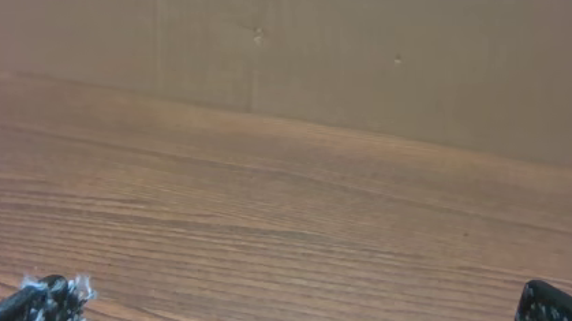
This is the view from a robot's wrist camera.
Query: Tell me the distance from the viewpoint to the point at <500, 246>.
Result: About 0.415m.
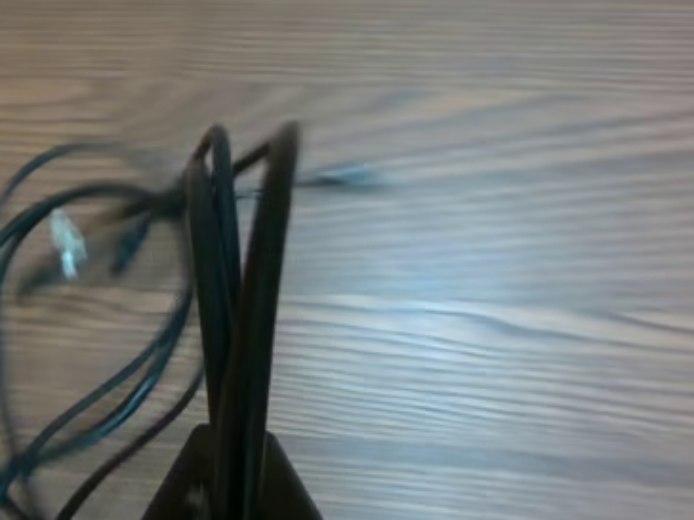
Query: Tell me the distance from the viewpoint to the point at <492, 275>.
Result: About 0.341m.
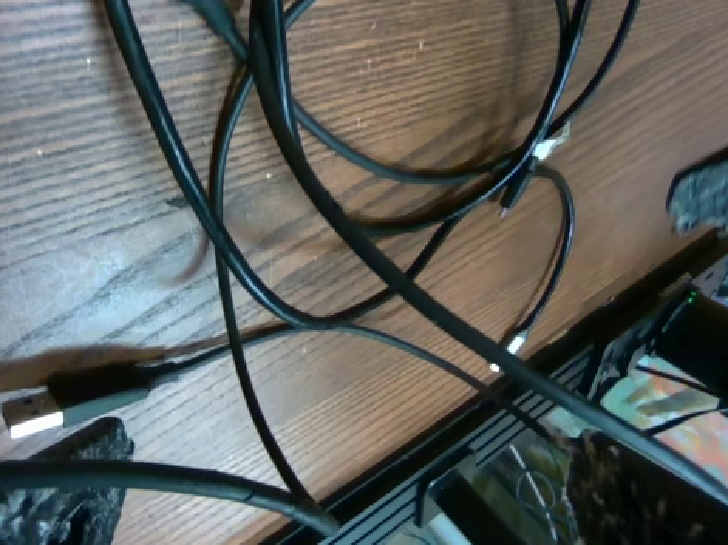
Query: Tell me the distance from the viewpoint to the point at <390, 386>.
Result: About 0.269m.
